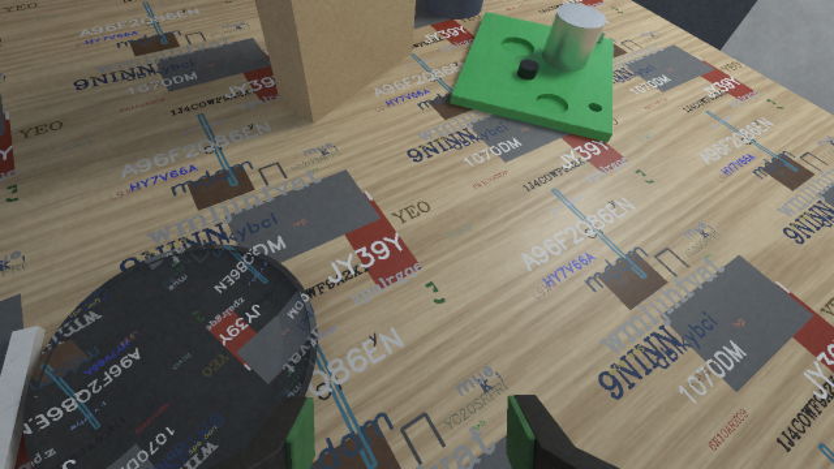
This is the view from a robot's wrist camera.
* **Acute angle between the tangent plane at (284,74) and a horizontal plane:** 90°
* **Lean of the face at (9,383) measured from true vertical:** 90°
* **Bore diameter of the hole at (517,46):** 36 mm
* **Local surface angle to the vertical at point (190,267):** 70°
